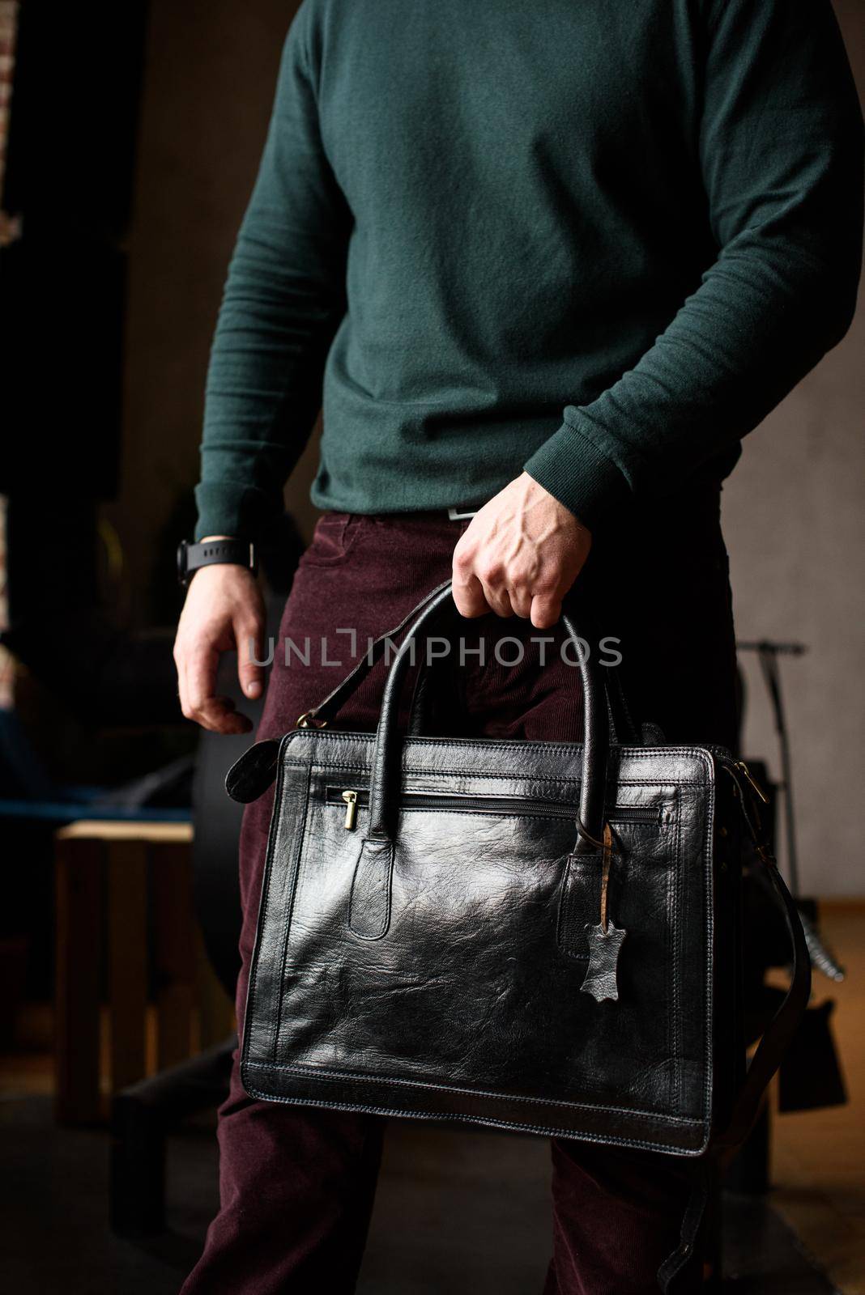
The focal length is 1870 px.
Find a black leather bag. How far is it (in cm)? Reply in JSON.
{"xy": [506, 926], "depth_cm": 151.1}
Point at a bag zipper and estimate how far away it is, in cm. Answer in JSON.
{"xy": [483, 806], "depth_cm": 153.4}
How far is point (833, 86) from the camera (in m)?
1.58
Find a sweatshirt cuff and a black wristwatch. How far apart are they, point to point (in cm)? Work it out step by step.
Sweatshirt cuff: at (579, 476), depth ~ 151.1 cm
Black wristwatch: at (213, 556), depth ~ 182.6 cm
Gap across the image ~ 33.6 cm
Depth gap = 182.6 - 151.1 = 31.5 cm
Straight-line distance = sqrt(gap across the image**2 + depth gap**2) = sqrt(33.6**2 + 31.5**2) = 46.1 cm
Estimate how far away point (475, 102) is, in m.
1.65
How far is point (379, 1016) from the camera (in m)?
1.55
